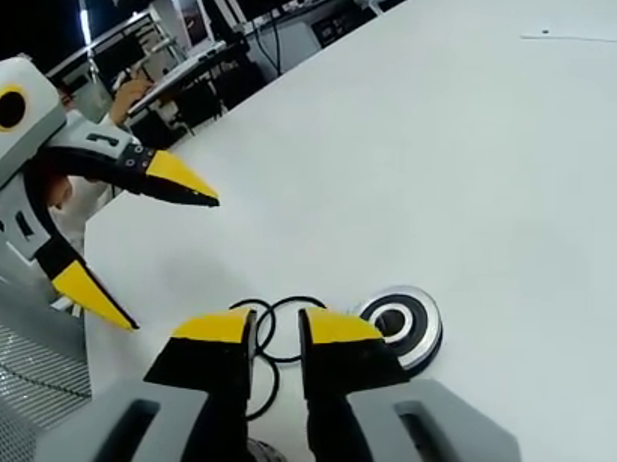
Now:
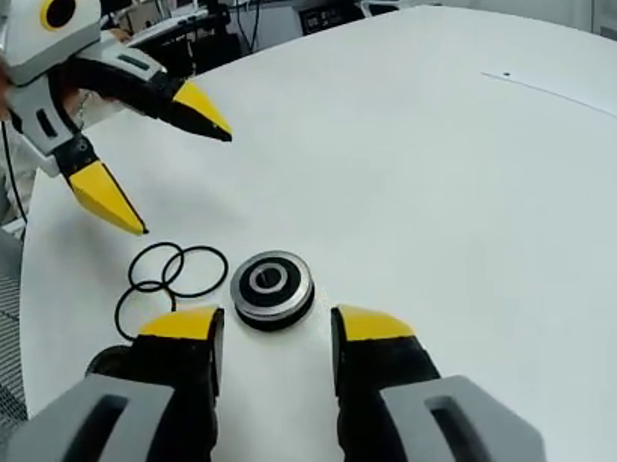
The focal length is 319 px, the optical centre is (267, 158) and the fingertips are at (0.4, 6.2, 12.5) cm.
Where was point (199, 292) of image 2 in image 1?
[291, 358]
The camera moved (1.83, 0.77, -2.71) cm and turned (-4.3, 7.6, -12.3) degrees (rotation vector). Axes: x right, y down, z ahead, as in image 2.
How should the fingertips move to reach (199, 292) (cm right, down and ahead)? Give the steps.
Same point in image 1: (291, 358)
Lens distortion: too large to triangulate
Estimated depth ≈ 17.1 cm
Right of the camera ≈ -4.0 cm
Down from the camera ≈ 7.8 cm
Offset = (right, down, depth) - fingertips = (-4.0, 7.8, 17.1) - (0.4, 6.2, 12.5) = (-4.4, 1.6, 4.6) cm
Between the fingers? no
